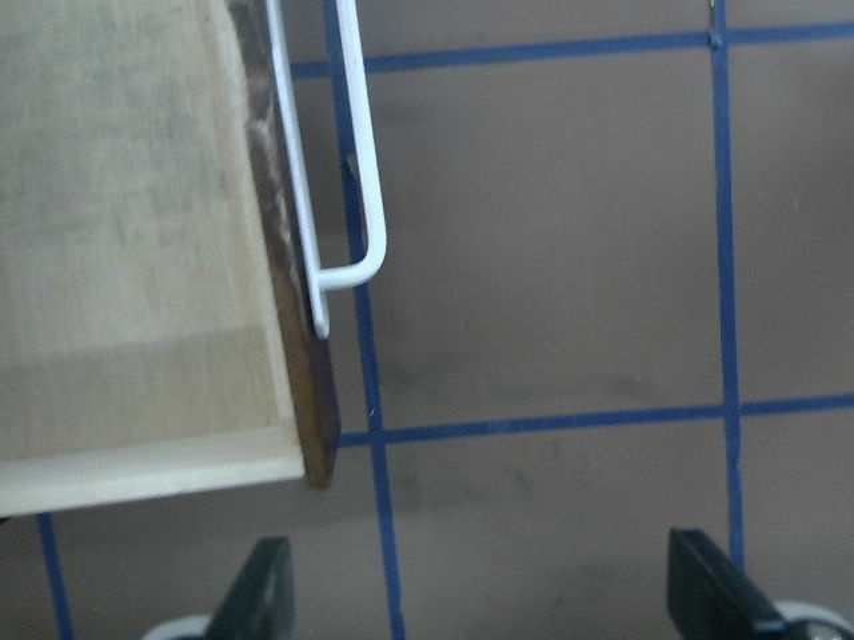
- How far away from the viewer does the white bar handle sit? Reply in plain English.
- From where the picture was taken, the white bar handle is about 25.1 centimeters away.
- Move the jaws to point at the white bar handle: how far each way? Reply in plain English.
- Aligning the claw with the white bar handle in the gripper's frame takes 4.5 centimeters to the left and 6.8 centimeters up.
